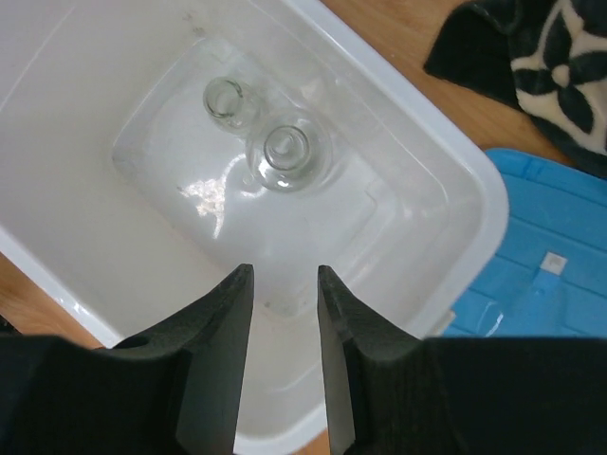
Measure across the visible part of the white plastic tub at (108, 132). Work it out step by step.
Physical span ≈ 23.1 cm
Opposite edges: (81, 322), (345, 26)
Span in pixels = √((345 - 81)² + (322 - 26)²) = 397 px
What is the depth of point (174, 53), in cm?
37.4
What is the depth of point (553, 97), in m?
0.32
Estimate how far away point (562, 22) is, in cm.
29.9
